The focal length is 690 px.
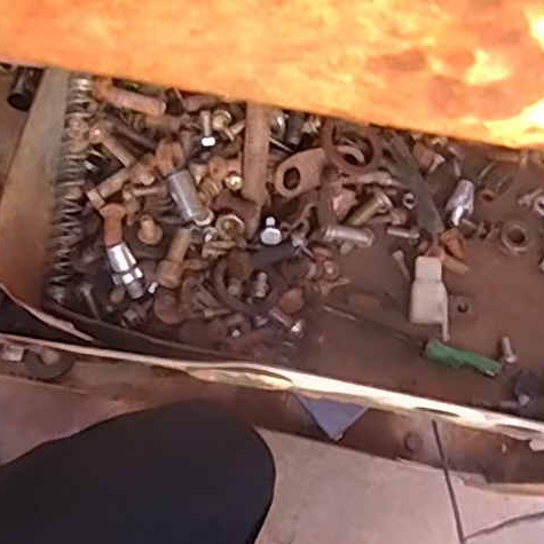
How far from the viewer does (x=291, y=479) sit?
29.74 inches

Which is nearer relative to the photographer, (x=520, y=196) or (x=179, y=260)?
(x=179, y=260)

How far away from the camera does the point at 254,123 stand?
324 millimetres

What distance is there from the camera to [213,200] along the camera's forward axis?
0.334m

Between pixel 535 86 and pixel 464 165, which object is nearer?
pixel 535 86

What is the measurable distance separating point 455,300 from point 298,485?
47.6cm

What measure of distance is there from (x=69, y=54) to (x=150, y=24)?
0.045 ft

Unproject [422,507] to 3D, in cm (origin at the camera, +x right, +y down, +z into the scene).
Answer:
(15.9, 24.9, 74.9)

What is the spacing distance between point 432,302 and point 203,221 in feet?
0.375

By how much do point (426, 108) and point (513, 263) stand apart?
289 millimetres

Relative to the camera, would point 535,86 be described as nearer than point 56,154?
Yes

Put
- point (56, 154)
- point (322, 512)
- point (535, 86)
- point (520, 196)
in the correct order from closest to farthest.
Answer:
point (535, 86), point (56, 154), point (520, 196), point (322, 512)

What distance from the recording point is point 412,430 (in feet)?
2.224

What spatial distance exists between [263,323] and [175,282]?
0.157 ft

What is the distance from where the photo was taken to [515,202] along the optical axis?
0.354 meters

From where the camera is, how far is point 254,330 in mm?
324

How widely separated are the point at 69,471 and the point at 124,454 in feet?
0.135

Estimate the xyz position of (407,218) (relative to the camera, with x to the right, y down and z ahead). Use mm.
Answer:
(68, -27, 349)

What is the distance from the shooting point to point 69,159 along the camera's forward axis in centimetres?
31.8

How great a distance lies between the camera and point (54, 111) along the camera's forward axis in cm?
30.1

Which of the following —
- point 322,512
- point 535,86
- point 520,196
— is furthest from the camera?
point 322,512

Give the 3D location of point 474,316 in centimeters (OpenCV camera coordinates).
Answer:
(9.7, 2.1, 33.2)

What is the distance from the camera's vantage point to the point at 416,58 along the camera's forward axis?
64mm
